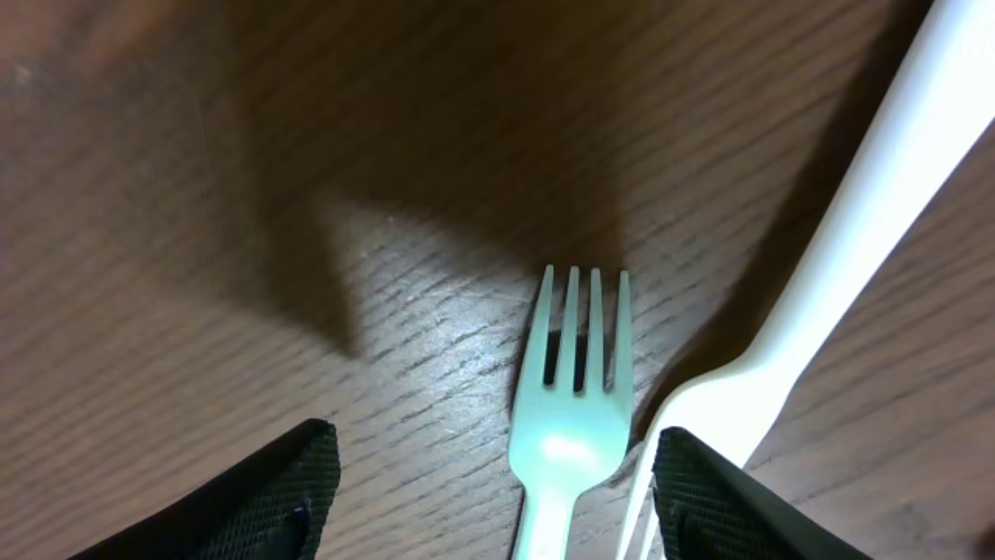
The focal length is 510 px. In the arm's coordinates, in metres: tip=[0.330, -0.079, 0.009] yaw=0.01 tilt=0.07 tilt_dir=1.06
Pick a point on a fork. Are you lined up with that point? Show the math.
Fork: at (571, 422)
Spot straight below the gripper: (489, 396)
Error right in the picture ≈ 0.016 m
Error up in the picture ≈ 0.003 m
Picture right, in the arm's axes = (cos(yaw), sin(yaw)) = (cos(0.01), sin(0.01)) = (1.000, 0.010)
Picture up, in the arm's axes = (-sin(yaw), cos(yaw)) = (-0.010, 1.000)
Move = error right * picture right + error up * picture up = 0.016 * (1.000, 0.010) + 0.003 * (-0.010, 1.000) = (0.016, 0.003) m
Goal = tip + move = (0.330, -0.079) + (0.016, 0.003) = (0.346, -0.076) m
Length of the move = sqrt(0.016^2 + 0.003^2) = 0.016 m
Lined up (within 0.02 m)? 0.016 < 0.02, so yes
